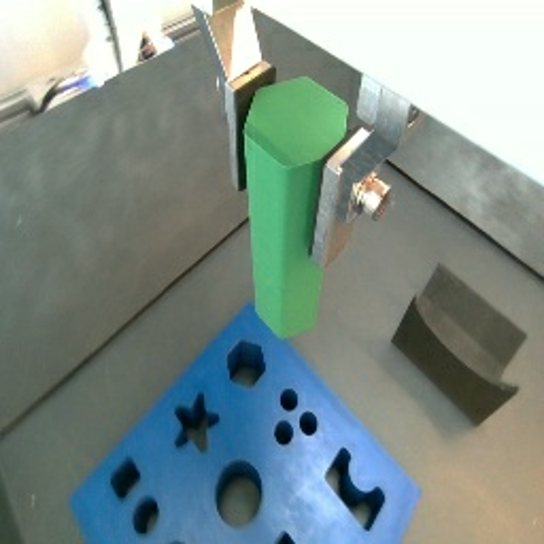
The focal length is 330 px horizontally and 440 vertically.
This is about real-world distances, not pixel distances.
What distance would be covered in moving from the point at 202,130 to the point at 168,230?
117mm

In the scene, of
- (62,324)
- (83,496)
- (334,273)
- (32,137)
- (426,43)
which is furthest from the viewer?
(334,273)

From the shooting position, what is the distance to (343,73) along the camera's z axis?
698 mm

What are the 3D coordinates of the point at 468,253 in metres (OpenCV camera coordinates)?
(0.320, -0.024, 0.521)

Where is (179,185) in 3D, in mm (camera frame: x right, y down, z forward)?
(-119, -92, 461)

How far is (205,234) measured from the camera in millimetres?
495

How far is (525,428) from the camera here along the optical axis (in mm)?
395

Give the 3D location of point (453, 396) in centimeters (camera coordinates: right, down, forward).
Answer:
(22.9, 11.2, 40.2)

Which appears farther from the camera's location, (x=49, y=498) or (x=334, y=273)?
(x=334, y=273)

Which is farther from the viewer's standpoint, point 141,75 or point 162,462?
point 141,75

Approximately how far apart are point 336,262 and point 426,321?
0.15 metres

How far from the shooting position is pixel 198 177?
1.568 ft

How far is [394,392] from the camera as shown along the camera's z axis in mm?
412

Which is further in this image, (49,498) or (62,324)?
(62,324)

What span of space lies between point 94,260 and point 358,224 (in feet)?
1.27

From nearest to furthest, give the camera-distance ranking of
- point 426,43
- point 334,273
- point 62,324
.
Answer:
point 426,43 → point 62,324 → point 334,273

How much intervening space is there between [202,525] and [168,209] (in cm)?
29.5

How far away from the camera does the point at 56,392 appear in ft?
1.31

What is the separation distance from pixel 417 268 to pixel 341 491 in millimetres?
282

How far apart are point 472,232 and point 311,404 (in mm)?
382

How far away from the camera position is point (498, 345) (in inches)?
16.89

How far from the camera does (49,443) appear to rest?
37.2 centimetres

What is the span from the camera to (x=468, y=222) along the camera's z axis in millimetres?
552
